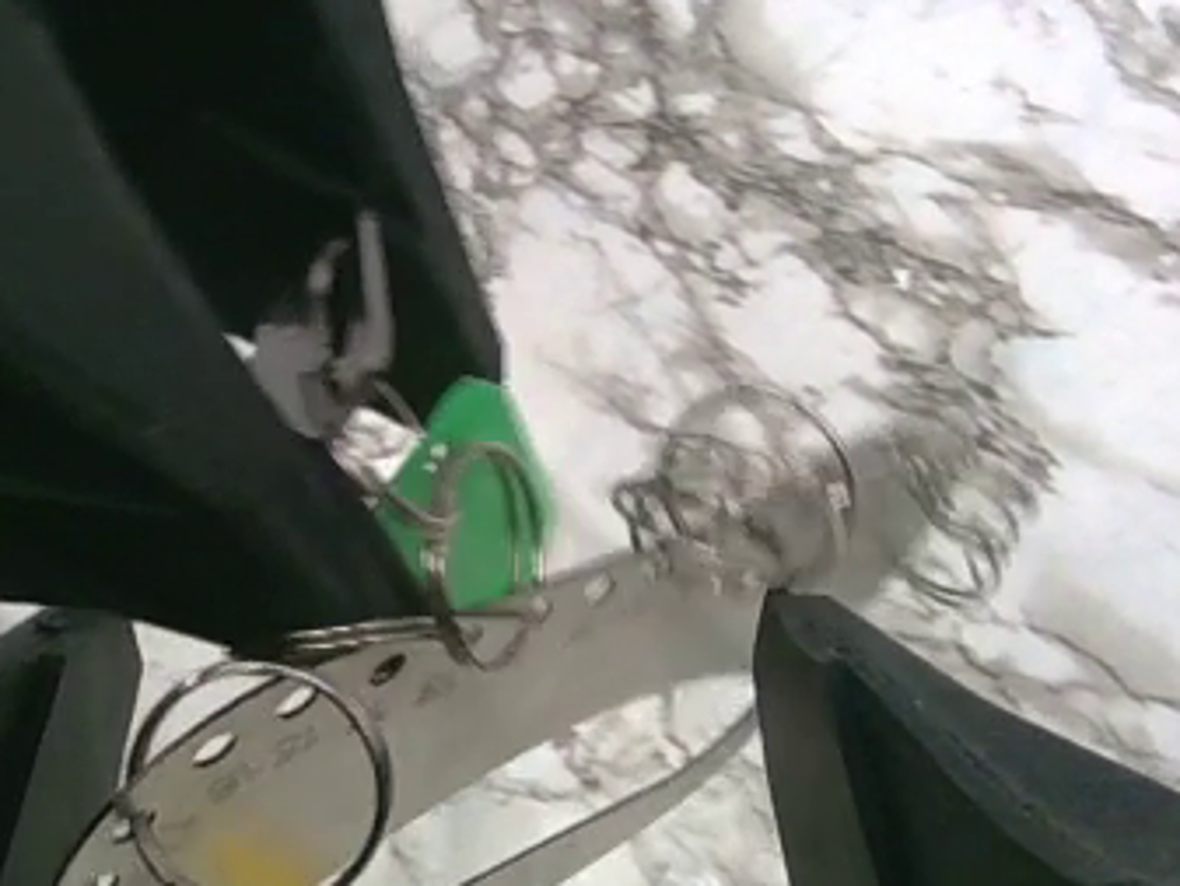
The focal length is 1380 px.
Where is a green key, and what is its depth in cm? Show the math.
Position in the image: (467, 495)
Edges: (430, 420), (506, 598)
Size in the image = sqrt((506 - 430)^2 + (598 - 420)^2) = 194 px
Physical size ≈ 1.9 cm
Distance = focal length * physical size / size in the image = 1380 * 1.9 / 194 = 13.5 cm
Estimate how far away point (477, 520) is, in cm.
13.8
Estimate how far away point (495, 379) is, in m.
0.143
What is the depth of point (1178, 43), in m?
0.498
